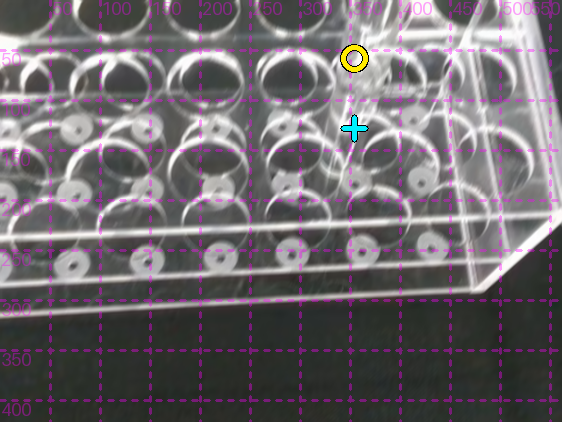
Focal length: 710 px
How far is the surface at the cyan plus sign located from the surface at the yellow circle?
about 0.021 metres
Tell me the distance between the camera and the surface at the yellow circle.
about 0.198 metres
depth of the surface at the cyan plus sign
about 0.210 metres
